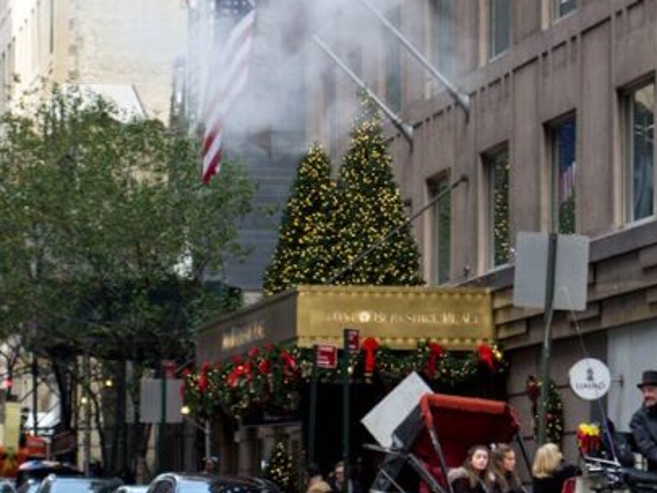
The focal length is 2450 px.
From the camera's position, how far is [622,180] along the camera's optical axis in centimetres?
3089

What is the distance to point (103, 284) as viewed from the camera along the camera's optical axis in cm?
5151

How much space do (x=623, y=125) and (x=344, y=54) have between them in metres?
14.8

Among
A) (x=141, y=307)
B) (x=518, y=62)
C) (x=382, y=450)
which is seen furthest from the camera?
(x=141, y=307)

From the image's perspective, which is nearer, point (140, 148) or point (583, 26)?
point (583, 26)

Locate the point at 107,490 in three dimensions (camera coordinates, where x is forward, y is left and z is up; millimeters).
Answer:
(41622, 3733, -4136)

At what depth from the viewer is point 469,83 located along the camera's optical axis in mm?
37084

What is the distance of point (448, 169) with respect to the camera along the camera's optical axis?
3815cm

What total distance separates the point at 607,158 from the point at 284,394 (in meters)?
9.73

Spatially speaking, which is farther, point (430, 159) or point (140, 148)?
point (140, 148)

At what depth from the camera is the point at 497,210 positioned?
36.0m

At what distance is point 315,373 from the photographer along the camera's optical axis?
107ft

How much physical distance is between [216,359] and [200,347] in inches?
98.3

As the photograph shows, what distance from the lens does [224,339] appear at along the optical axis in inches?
1690

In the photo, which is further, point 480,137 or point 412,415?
point 480,137

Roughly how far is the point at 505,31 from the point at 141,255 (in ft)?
57.3

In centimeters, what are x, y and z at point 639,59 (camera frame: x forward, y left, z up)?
(2967, -379, 228)

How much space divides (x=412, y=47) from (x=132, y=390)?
2252cm

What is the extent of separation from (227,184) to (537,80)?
20.0 m

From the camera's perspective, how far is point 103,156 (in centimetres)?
5181

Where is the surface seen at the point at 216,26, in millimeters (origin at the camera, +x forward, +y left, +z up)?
(48337, 2200, 4327)

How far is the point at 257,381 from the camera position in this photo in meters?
39.3

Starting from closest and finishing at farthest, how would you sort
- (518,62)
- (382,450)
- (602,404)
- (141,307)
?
(382,450), (602,404), (518,62), (141,307)
